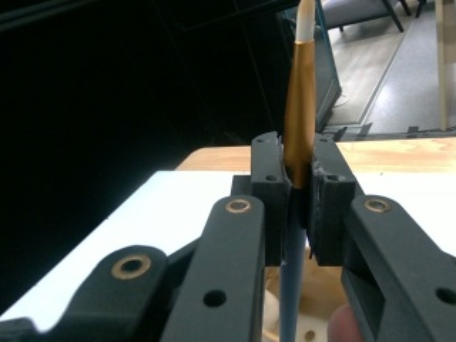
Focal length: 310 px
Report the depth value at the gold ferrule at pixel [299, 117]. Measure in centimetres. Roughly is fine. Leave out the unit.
9

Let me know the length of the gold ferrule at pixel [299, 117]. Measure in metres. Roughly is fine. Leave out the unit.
0.04

